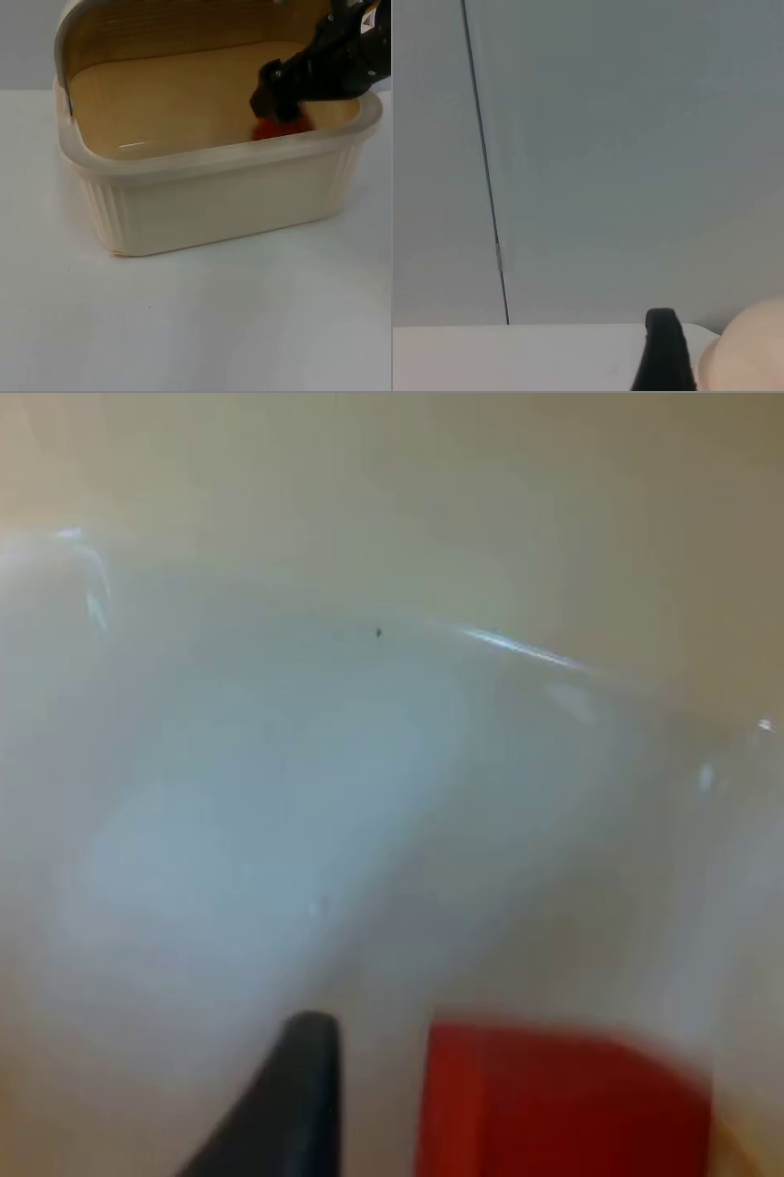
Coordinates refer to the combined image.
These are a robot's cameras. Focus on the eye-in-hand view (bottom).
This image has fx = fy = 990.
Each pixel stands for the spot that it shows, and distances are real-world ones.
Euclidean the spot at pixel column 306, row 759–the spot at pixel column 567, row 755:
84 mm
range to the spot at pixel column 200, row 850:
295 mm
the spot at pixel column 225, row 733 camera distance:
316 mm
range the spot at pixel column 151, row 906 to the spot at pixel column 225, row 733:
62 mm
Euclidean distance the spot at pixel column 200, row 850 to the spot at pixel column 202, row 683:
60 mm
